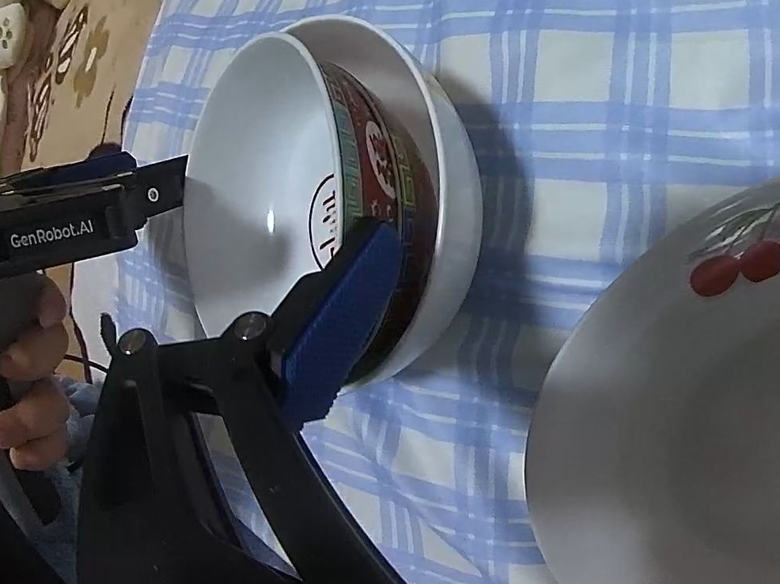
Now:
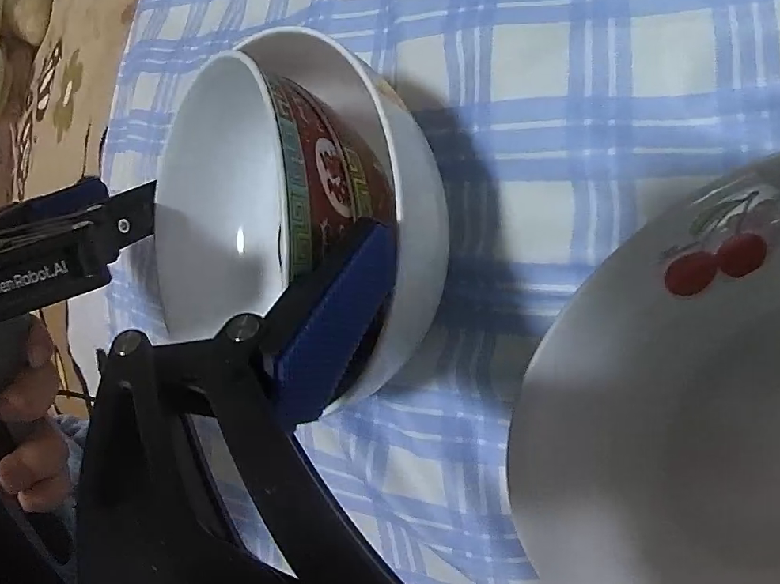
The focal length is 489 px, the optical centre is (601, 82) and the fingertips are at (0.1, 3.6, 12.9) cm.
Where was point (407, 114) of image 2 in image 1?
[450, 107]
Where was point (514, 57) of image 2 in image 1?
[558, 61]
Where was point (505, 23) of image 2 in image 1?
[551, 28]
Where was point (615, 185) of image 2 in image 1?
[648, 189]
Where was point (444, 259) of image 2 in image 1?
[475, 249]
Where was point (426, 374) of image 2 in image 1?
[448, 359]
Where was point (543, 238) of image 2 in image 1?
[575, 234]
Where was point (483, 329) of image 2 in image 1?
[507, 318]
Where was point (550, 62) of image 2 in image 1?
[593, 69]
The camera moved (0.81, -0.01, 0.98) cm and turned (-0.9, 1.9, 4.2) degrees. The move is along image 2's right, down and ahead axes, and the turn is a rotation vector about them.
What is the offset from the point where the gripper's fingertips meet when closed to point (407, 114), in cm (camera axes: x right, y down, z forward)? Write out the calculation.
Same point in image 1: (450, 107)
Lens distortion: too large to triangulate
Estimated depth ≈ 13.9 cm
Right of the camera ≈ -5.9 cm
Down from the camera ≈ 1.0 cm
Offset = (right, down, depth) − fingertips = (-5.9, 1.0, 13.9) − (0.1, 3.6, 12.9) = (-6.0, -2.6, 1.0) cm
If I closed now, would that point be between the fingertips? no
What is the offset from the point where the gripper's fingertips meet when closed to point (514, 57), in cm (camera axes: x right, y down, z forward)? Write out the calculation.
Same point in image 1: (558, 61)
Lens distortion: small
Without the rotation = (558, 61) rotated by (0.9, -1.9, -4.2) degrees = (540, 57)
Parallax in x = 540 − 514 = 26 px
Pixels from centre = 540 − 601 = -61 px
Depth = (focal length × move right − pixels from centre × move ahead) / parallax = (489 × 0.81 − (-61) × 0.98) / 26 = (396.09 − (-59.78)) / 26 = 455.87 / 26 = 17.5 cm
Right of the camera = (x − centre x) × depth / focal length = (514 − 601) × 17.5 / 489 = -3.1 cm
Down from the camera = (y − centre y) × depth / focal length = (57 − 82) × 17.5 / 489 = -0.9 cm
Offset = (right, down, depth) − fingertips = (-3.1, -0.9, 17.5) − (0.1, 3.6, 12.9) = (-3.2, -4.5, 4.6) cm
If I closed now, would that point be between the fingertips? no
